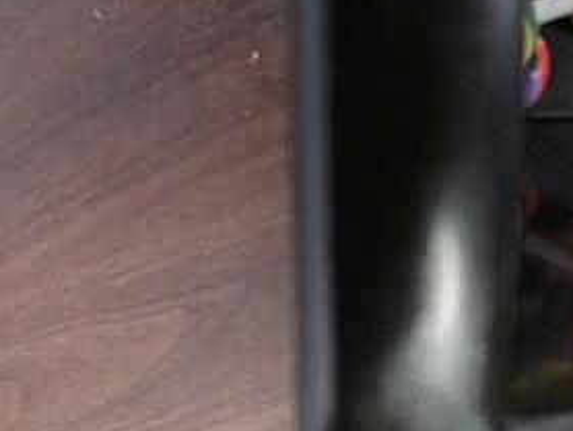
Input: I'm checking: point [1, 269] further than 48 cm from the camera? Return JSON.
Output: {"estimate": false}
Input: Range to point [161, 207] in cm? No need to be exact. Return JSON.
Output: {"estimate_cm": 18}
Input: How far is point [256, 153] from me, looking through this camera in cm? No need to be exact. Return JSON.
Output: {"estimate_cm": 17}
Input: Point [264, 357] closer than 40 cm to the lens? Return JSON.
Output: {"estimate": true}
Input: What depth does the camera see point [132, 429] at in cm? No need to be exact. Return JSON.
Output: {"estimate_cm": 21}
Input: Let me know whether point [104, 409] is farther from the camera than 10 cm. Return JSON.
Output: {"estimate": true}
